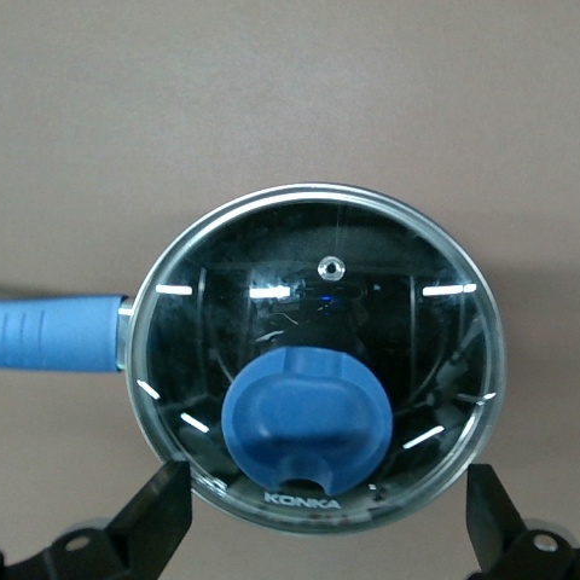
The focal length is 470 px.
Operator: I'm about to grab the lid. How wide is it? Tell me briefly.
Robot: The lid: about 175 millimeters.
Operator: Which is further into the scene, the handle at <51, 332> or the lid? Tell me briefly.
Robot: Looks like the handle.
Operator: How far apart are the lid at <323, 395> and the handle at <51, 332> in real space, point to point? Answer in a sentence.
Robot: It's about 137 millimeters.
